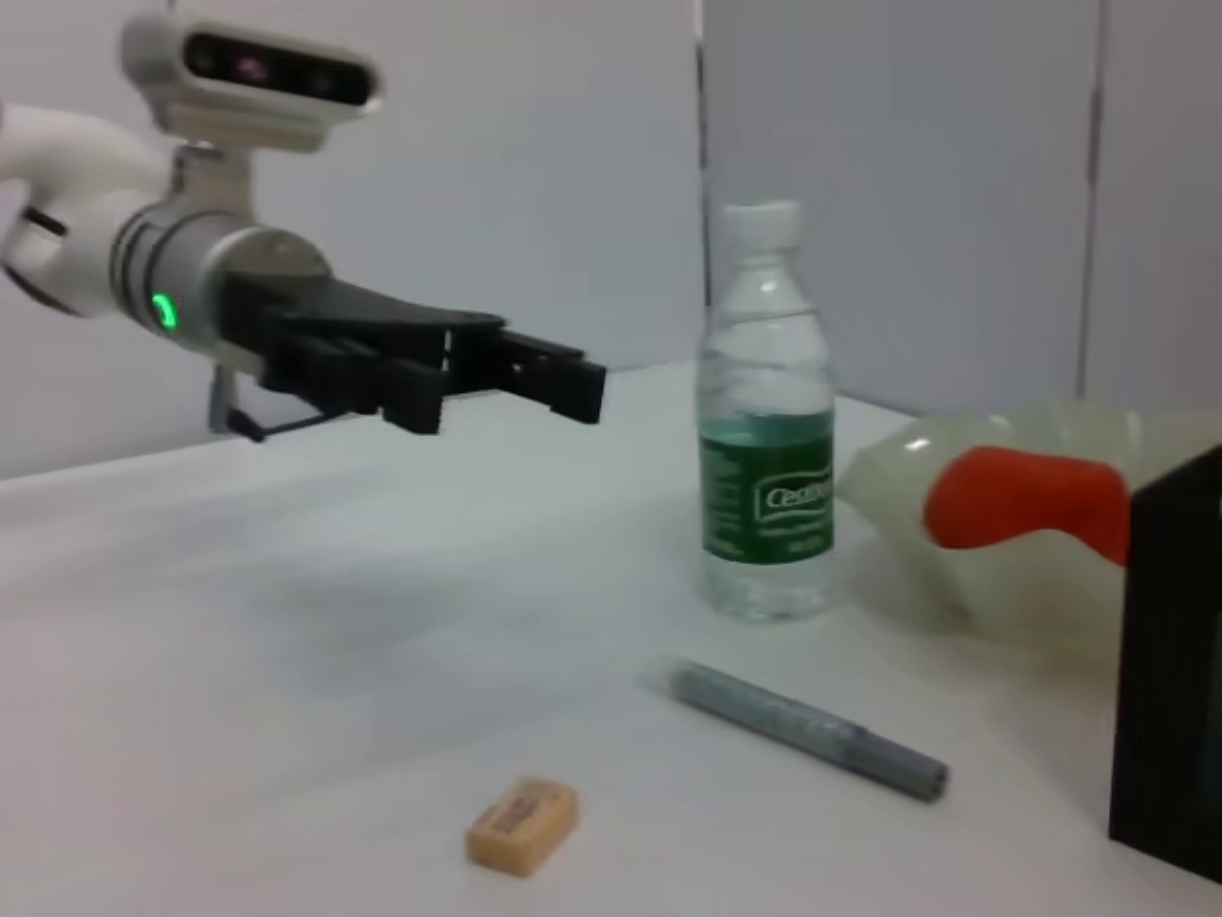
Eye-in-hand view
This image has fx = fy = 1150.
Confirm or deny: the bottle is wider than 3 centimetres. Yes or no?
Yes.
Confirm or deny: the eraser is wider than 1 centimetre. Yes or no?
Yes.
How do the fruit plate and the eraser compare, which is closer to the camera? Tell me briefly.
The eraser is closer.
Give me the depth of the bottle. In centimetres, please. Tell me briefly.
Its depth is about 47.4 centimetres.
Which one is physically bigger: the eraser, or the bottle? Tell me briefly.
Larger one: the bottle.
